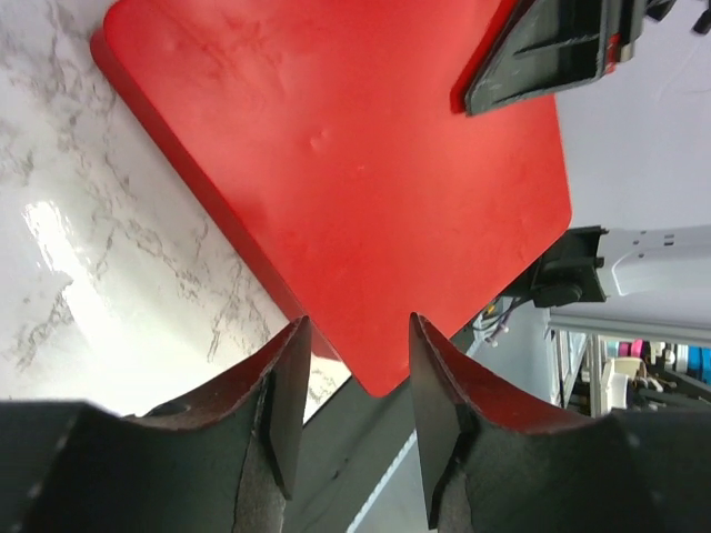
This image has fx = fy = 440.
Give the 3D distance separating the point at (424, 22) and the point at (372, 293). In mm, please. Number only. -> 142
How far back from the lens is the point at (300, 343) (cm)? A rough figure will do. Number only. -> 12
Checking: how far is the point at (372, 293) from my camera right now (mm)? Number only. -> 251
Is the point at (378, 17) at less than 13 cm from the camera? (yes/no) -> no
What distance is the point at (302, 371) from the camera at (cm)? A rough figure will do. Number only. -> 12
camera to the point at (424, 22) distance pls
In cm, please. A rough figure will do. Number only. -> 21
